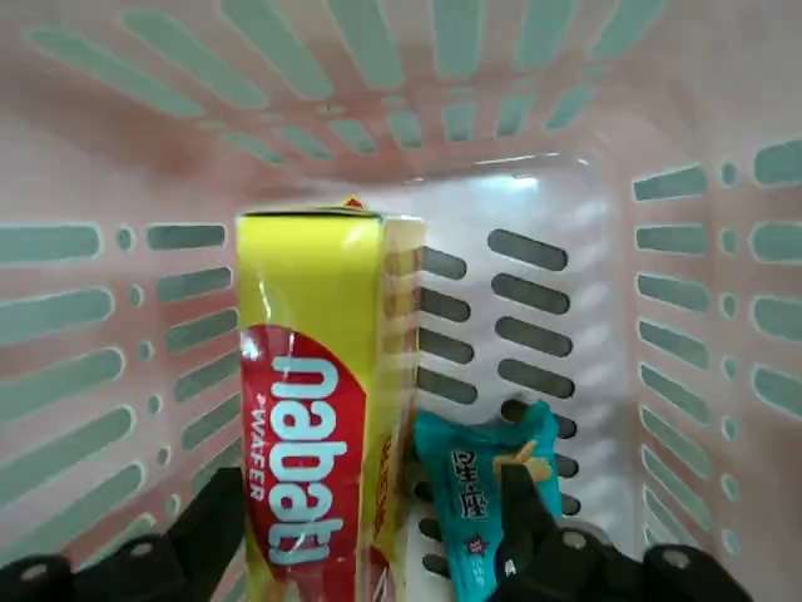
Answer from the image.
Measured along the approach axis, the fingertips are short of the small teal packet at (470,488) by 0.02 metres.
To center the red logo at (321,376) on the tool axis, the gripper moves 0.01 metres to the left and 0.04 metres up.
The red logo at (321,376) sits 0.12 metres from the camera.
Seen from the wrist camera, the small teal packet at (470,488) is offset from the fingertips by 0.03 metres to the right.
